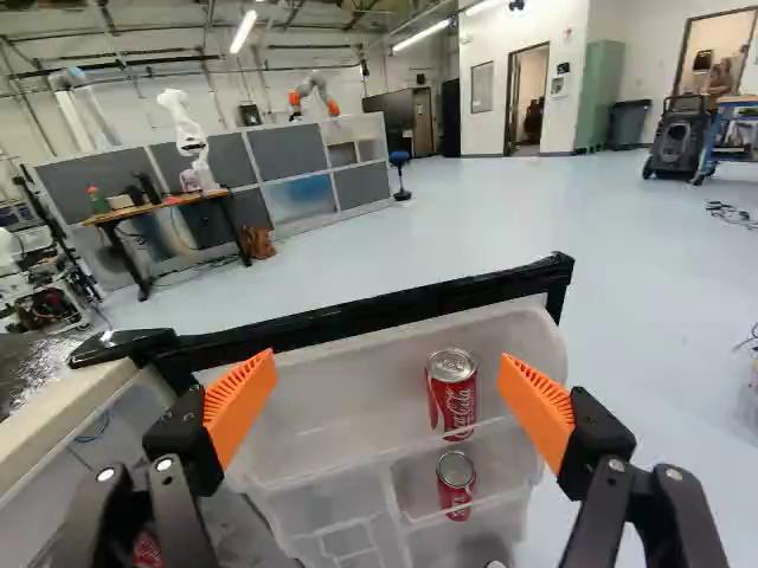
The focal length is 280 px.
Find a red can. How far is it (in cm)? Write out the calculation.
Position in the image: (451, 367)
Edge pixels: (429, 394), (475, 394)
Size in pixels = 475 − 429 = 46 px
Actual size ≈ 5.3 cm
Distance from the camera = focal length × actual size ÷ size in pixels = 280 × 5.3 ÷ 46 = 32.3 cm
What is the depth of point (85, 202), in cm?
228.3
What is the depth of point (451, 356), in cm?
32.4
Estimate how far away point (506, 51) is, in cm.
616.8
